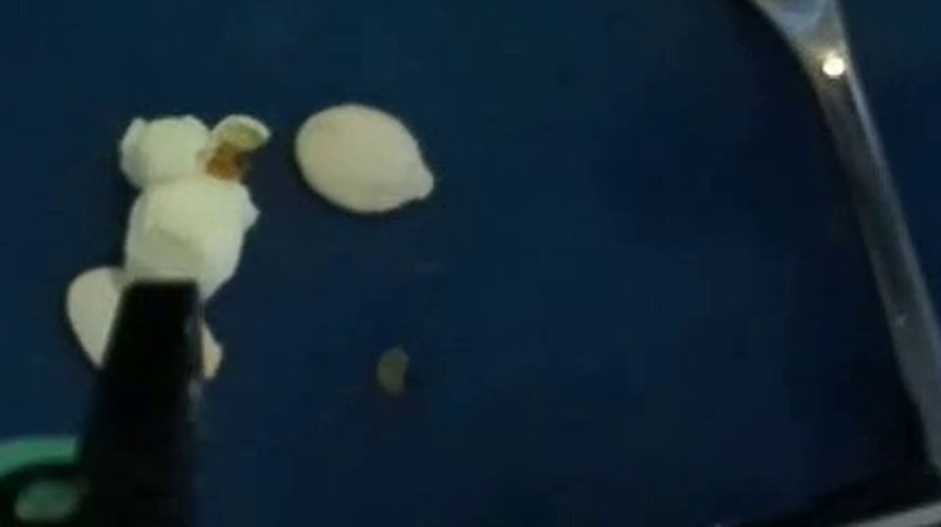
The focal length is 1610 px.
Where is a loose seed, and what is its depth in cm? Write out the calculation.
Position in the image: (363, 159)
Edge pixels: (337, 105), (384, 214)
Size in pixels = √((384 − 337)² + (214 − 105)²) = 119 px
True size ≈ 1.5 cm
Distance from the camera = focal length × true size / size in pixels = 1610 × 1.5 / 119 = 20.3 cm
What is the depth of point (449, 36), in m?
0.208
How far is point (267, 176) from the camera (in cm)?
20.6
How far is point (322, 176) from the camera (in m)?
0.205
